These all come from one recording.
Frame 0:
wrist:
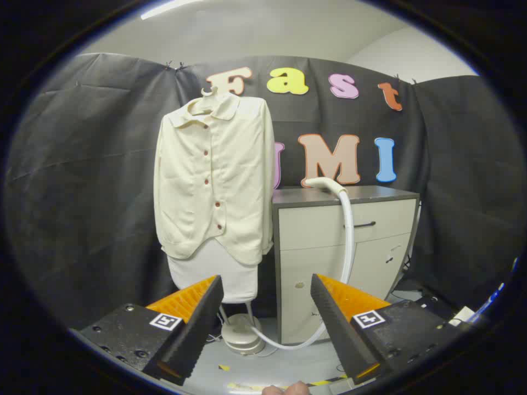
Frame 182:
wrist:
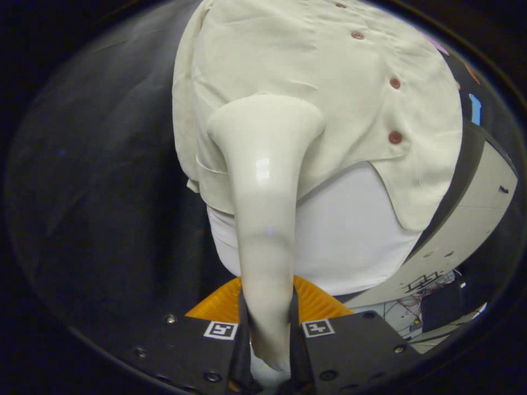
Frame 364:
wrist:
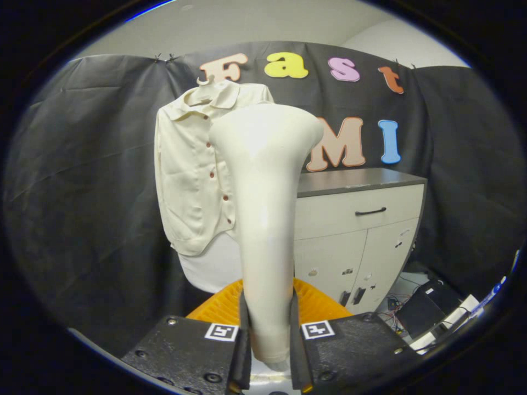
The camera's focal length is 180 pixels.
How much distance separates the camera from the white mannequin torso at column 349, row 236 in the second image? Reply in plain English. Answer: In camera coordinates, the white mannequin torso at column 349, row 236 in the second image has a depth of 0.219 m.
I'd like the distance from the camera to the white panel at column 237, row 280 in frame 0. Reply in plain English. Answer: Along the camera's viewing axis, the white panel at column 237, row 280 in frame 0 is 0.495 m out.
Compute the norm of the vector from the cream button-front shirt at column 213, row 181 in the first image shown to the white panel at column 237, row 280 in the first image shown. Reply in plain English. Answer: The vector from the cream button-front shirt at column 213, row 181 in the first image shown to the white panel at column 237, row 280 in the first image shown has a length of 0.355 m.
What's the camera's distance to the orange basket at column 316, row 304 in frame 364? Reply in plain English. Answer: From the lens, the orange basket at column 316, row 304 in frame 364 is about 0.088 m away.
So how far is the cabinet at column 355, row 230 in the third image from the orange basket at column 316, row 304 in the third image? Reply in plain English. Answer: The Euclidean distance from the cabinet at column 355, row 230 in the third image to the orange basket at column 316, row 304 in the third image measures 0.476 m.
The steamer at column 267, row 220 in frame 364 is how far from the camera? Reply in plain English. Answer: From where the picture was taken, the steamer at column 267, row 220 in frame 364 is about 0.100 m away.
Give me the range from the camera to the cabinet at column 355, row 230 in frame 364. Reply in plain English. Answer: The scene depth at the cabinet at column 355, row 230 in frame 364 is 0.491 m.
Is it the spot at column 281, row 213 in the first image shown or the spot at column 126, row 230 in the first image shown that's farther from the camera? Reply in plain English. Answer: In terms of distance to the camera, between the spot at column 281, row 213 in the first image shown and the spot at column 126, row 230 in the first image shown the larger belongs to the spot at column 126, row 230 in the first image shown.
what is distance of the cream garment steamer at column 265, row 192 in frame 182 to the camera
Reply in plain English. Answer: The cream garment steamer at column 265, row 192 in frame 182 is at a depth of 0.103 m.
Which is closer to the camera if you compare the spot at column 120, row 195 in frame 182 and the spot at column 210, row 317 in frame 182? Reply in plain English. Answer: Weighing the spot at column 120, row 195 in frame 182 against the spot at column 210, row 317 in frame 182 for camera distance, the nearer is the spot at column 210, row 317 in frame 182.
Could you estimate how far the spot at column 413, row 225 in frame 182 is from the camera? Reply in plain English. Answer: The image puts the spot at column 413, row 225 in frame 182 at a depth of 0.184 m.
